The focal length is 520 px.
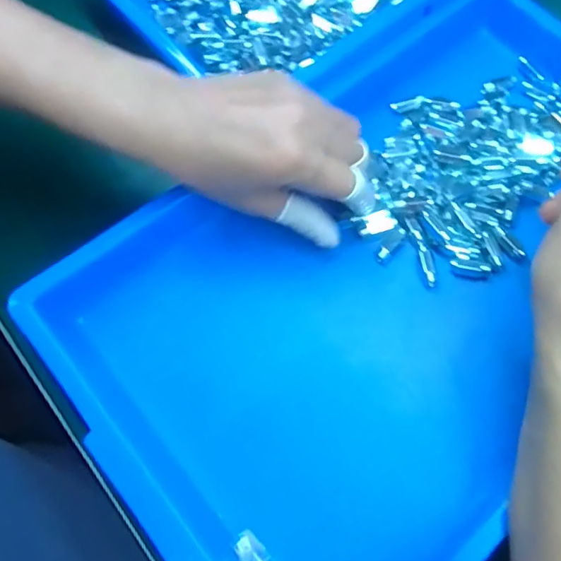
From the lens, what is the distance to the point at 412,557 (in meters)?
0.271

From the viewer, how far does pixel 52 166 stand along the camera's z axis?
16.41 inches

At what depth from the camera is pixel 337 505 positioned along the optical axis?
310 mm

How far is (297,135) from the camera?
0.295 meters

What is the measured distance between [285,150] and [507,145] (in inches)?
7.06

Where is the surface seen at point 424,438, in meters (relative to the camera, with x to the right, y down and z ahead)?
(0.091, 0.097, 0.310)

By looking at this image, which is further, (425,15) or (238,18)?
(238,18)

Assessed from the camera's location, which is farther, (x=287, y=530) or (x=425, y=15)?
(x=425, y=15)

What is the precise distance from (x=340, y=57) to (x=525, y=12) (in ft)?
0.540

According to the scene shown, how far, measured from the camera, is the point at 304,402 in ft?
1.138

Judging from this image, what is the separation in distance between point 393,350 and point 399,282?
0.048 metres

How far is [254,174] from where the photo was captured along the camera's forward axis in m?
0.302

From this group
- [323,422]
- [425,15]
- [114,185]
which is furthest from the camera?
[114,185]

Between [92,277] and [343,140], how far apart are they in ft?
0.581

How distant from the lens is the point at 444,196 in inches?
13.97

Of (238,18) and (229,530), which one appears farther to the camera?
(238,18)

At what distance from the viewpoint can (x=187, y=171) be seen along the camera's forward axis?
312mm

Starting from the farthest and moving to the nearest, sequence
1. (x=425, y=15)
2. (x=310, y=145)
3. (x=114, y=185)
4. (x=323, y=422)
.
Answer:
(x=114, y=185) > (x=425, y=15) > (x=323, y=422) > (x=310, y=145)

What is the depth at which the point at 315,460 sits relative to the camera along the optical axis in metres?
0.330

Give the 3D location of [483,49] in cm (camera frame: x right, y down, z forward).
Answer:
(17.7, -20.1, 41.7)

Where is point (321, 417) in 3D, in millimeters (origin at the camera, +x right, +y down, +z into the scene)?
(30, 88, 340)

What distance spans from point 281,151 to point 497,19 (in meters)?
0.252

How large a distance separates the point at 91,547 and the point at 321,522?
0.135 m
